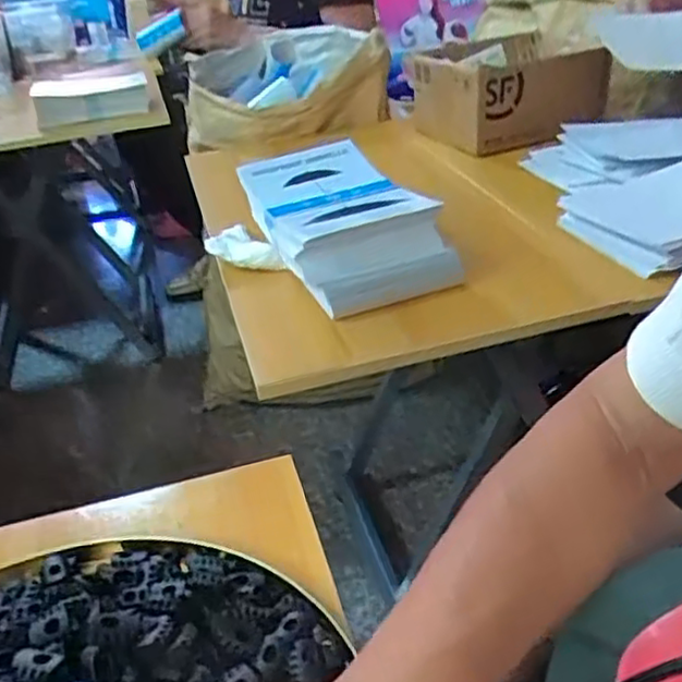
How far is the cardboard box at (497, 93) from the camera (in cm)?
93.8
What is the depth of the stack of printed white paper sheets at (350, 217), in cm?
64.5
